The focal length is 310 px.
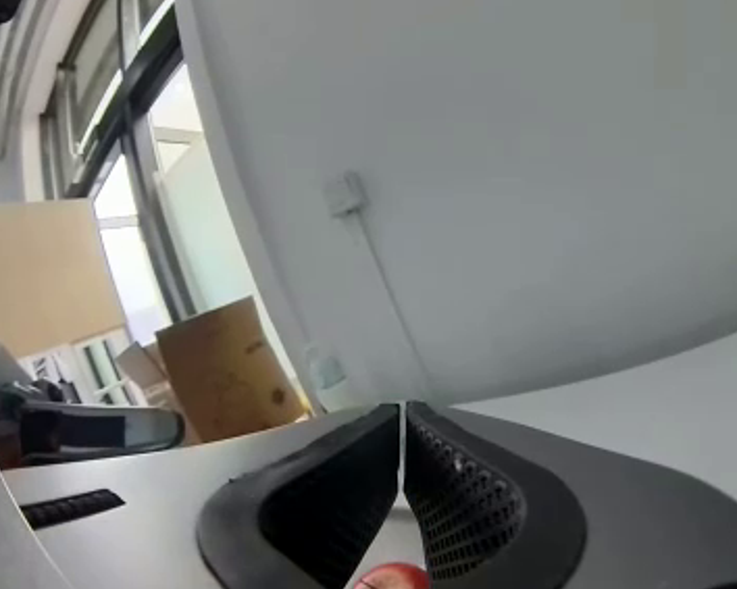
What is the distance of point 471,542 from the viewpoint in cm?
7.4

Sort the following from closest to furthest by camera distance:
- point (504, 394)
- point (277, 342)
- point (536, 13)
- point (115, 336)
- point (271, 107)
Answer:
point (536, 13), point (504, 394), point (271, 107), point (277, 342), point (115, 336)

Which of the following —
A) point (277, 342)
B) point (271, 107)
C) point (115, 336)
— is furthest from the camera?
point (115, 336)

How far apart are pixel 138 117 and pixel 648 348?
238.9cm

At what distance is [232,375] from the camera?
847 mm

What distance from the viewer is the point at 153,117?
4.923ft

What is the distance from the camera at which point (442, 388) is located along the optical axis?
706mm

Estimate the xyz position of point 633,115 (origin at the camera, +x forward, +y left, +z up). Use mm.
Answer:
(374, -452, 296)

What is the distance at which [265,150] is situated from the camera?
0.752 metres

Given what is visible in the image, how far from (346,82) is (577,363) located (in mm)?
765

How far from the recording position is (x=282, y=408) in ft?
3.106

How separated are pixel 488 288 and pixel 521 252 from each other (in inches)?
3.77

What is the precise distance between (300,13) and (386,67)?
0.304 m

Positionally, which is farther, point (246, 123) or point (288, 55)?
point (246, 123)

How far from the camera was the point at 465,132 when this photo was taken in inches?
20.56

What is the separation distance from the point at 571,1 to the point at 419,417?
70.5cm

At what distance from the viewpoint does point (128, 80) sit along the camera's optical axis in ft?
4.399

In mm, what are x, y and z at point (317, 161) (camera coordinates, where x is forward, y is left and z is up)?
(689, 123, 307)

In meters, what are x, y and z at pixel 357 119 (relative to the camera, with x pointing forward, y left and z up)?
(0.614, 0.030, 0.375)

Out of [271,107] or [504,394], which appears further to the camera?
[271,107]

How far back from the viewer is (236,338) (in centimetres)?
89.4

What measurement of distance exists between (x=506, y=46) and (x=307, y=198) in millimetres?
545

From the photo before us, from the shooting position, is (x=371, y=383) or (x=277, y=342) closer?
(x=371, y=383)
